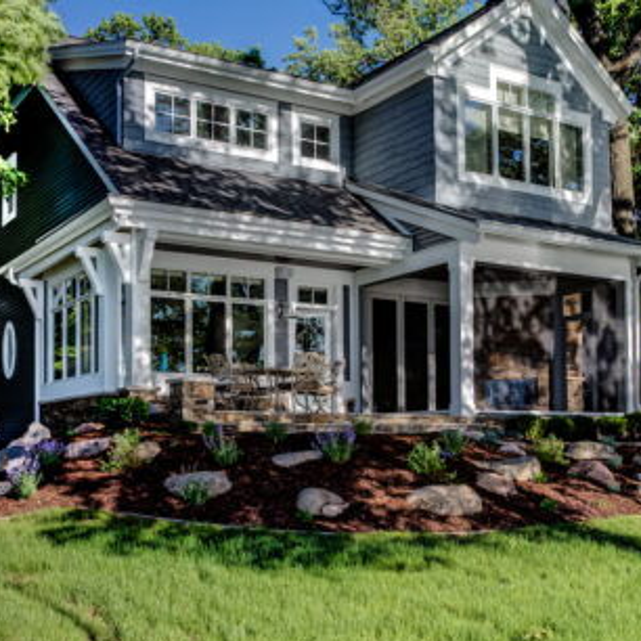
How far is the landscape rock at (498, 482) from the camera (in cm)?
803.1
